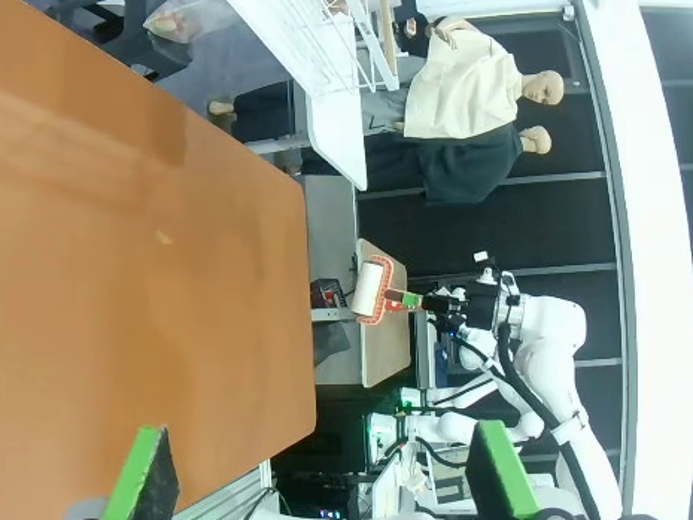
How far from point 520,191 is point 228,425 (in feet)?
10.948

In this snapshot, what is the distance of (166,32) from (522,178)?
9.683 feet

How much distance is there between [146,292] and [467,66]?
203.8cm

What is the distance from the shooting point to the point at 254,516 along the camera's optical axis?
101.2 centimetres

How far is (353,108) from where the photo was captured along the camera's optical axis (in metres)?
1.763

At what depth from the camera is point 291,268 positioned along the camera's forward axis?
3.798 ft

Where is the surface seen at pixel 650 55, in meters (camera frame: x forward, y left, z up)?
(3.440, -2.303, 1.556)

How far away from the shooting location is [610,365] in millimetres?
3482

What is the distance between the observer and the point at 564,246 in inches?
142.69

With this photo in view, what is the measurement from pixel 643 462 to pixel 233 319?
11.602 feet

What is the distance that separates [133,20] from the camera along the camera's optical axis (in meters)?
1.343

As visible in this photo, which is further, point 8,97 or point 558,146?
point 558,146

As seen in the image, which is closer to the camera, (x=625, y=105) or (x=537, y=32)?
(x=625, y=105)

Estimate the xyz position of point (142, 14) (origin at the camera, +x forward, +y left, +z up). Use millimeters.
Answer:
(1332, 559, 696)

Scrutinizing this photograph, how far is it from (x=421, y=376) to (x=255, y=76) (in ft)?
6.148

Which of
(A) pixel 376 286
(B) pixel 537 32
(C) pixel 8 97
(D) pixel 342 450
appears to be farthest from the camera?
(B) pixel 537 32

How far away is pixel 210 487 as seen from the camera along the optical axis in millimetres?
730

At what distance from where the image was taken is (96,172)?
1.822 ft

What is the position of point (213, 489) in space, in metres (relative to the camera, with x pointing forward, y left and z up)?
(0.743, 0.197, -0.343)

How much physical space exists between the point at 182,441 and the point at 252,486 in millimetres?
440

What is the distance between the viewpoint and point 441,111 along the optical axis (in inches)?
91.40

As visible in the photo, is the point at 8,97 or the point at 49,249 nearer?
the point at 8,97

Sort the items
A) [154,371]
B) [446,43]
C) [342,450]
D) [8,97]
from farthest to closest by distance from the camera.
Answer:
[446,43] > [342,450] > [154,371] > [8,97]
